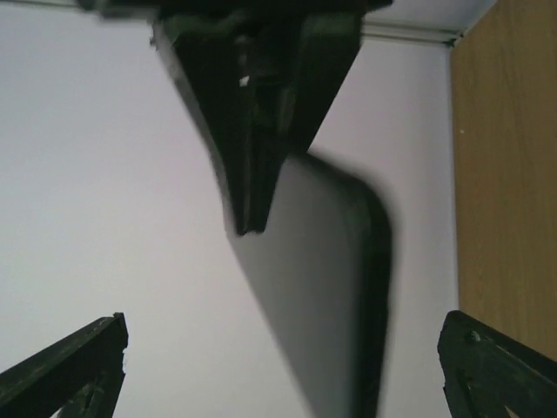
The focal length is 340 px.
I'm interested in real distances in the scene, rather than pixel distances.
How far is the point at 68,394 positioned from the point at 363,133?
2.150 ft

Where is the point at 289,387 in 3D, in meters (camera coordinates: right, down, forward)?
(0.021, 0.297, 0.576)

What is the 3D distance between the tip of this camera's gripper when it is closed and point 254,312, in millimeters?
516

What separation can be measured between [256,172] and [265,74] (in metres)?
0.034

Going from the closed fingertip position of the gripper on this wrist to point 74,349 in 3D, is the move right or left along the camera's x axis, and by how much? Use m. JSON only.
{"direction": "left", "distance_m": 0.045}

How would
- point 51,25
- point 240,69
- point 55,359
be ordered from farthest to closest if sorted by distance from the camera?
1. point 51,25
2. point 240,69
3. point 55,359

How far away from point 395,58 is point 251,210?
0.697 metres

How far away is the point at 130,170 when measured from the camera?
2.019ft

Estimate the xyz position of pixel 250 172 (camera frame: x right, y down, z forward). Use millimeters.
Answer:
(-9, -13, 114)

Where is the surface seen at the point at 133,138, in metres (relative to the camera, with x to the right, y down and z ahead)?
(-0.264, -0.137, 0.625)

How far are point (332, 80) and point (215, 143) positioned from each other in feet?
0.132

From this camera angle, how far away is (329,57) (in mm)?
99

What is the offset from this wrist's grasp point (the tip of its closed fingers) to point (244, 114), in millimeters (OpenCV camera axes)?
(-11, -63, 5)

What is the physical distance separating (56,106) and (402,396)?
2.669 ft

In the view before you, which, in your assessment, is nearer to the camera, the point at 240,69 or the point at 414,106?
the point at 240,69

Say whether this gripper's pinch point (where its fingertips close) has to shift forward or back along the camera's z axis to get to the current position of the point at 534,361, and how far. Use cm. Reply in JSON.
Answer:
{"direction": "back", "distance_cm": 3.2}

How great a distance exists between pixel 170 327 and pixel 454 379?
56.3 cm

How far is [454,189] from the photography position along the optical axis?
0.628 m

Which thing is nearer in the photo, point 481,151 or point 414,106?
point 481,151

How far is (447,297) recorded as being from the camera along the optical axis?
0.623 metres

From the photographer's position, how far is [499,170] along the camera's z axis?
0.510 metres

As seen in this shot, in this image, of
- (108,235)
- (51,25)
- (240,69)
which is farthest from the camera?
(51,25)

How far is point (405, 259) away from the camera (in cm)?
62.9

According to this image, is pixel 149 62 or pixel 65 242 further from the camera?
pixel 149 62

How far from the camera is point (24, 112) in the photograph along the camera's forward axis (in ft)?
2.029

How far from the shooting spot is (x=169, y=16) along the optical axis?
3.20 inches

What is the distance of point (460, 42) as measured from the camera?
2.062ft
